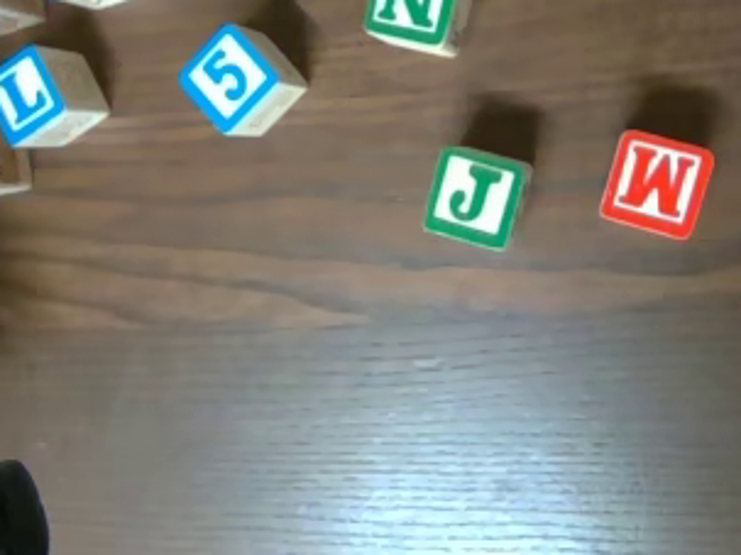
the green picture cube at 480,179 physical width = 2.9 cm.
camera-to-green picture cube at 480,179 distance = 27.0 cm.
